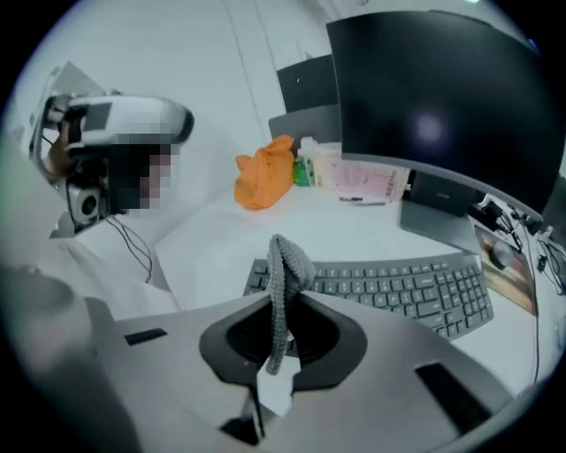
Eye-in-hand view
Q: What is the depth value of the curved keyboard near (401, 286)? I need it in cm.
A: 14.3 centimeters
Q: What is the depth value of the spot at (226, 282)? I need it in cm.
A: 24.4 centimeters
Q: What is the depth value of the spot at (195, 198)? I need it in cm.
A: 54.0 centimeters
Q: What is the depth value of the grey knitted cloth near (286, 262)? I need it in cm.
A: 9.3 centimeters
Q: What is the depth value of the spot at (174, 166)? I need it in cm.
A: 43.8 centimeters
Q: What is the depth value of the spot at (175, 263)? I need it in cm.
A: 31.8 centimeters
